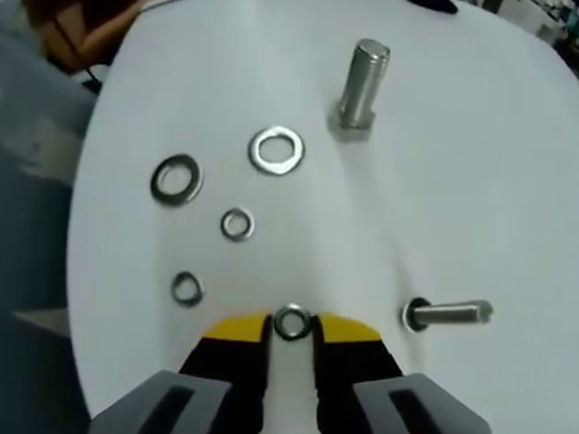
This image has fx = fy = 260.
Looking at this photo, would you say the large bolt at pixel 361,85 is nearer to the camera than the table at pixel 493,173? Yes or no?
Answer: Yes.
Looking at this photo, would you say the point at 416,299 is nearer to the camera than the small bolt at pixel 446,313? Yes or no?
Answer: No.
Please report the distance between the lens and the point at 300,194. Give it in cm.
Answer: Approximately 15.0 cm.
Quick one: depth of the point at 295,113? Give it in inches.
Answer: Around 6.8 in.
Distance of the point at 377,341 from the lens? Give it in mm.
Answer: Roughly 80 mm.
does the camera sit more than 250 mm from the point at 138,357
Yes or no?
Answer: No.
